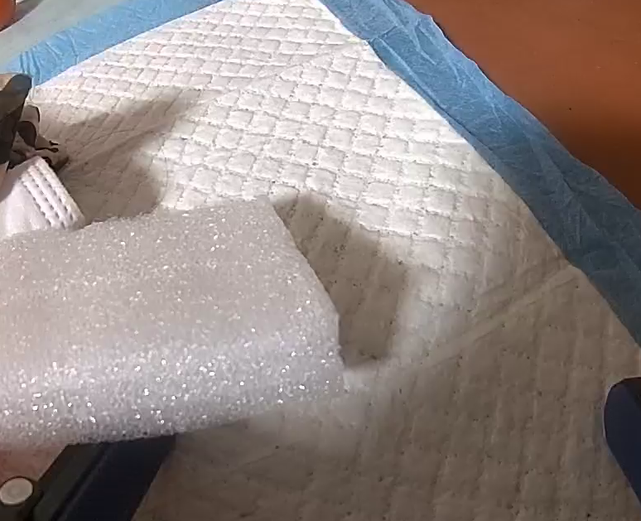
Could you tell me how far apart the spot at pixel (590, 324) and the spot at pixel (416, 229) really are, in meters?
about 0.053m

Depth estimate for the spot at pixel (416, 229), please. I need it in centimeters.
about 13.8cm

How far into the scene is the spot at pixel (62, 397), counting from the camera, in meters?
about 0.081m

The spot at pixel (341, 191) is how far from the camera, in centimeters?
about 14.8cm

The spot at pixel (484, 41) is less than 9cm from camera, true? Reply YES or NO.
NO

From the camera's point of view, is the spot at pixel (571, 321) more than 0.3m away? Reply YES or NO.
NO

